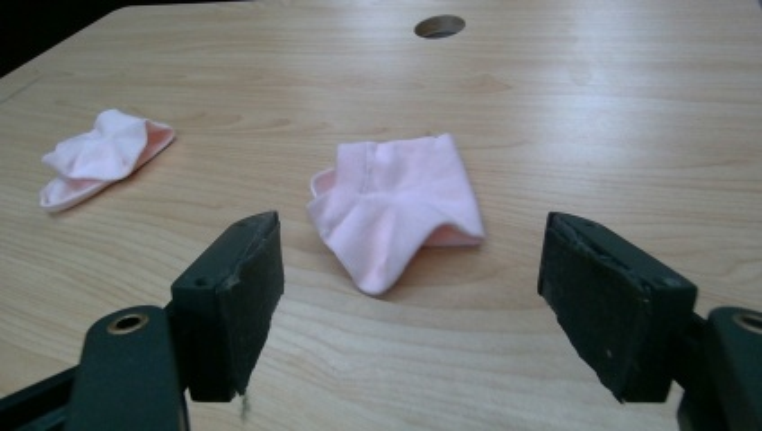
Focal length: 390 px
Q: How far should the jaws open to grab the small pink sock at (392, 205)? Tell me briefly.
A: The breadth of the small pink sock at (392, 205) is about 9.3 cm.
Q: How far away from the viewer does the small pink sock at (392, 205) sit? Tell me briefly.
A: From the lens, the small pink sock at (392, 205) is about 21.9 cm away.
